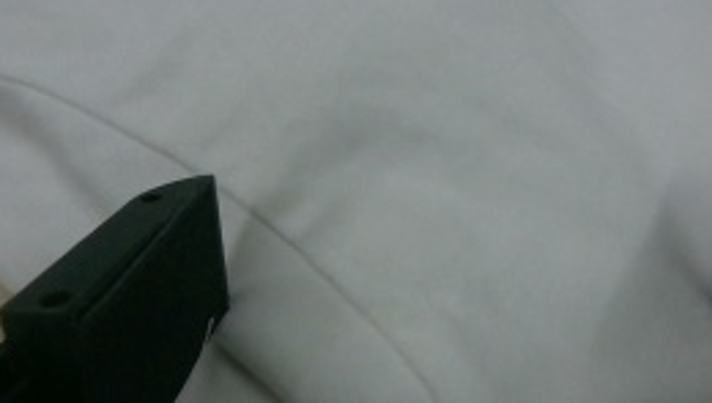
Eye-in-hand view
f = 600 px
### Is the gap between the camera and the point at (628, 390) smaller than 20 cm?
yes

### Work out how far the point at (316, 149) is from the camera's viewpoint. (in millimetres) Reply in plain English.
The point at (316, 149) sits 106 mm from the camera.

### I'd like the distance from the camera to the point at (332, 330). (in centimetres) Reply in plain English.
The depth of the point at (332, 330) is 9.3 cm.

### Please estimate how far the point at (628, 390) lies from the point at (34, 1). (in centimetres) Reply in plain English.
Measured in 3D, the distance from the point at (628, 390) to the point at (34, 1) is 14.9 cm.

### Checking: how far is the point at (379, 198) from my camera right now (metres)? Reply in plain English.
Along the camera's viewing axis, the point at (379, 198) is 0.103 m out.

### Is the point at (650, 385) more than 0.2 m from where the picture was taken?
no

